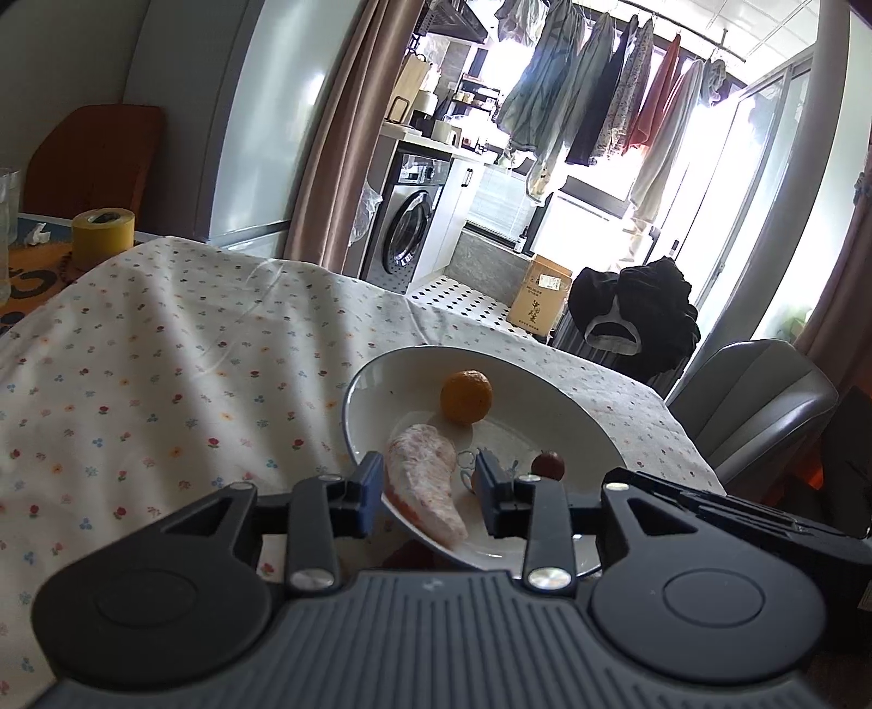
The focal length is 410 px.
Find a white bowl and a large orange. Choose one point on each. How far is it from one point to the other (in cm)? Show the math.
White bowl: at (392, 395), depth ≈ 27.9 cm
Large orange: at (467, 395), depth ≈ 28.8 cm
Gap in the image plane ≈ 5.3 cm
Depth gap = 28.8 - 27.9 = 0.9 cm
Straight-line distance = √(gap in the image plane² + depth gap²) = √(5.3² + 0.9²) = 5.4 cm
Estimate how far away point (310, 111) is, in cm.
89.5
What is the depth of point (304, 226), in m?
1.109
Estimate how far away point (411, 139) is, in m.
1.418
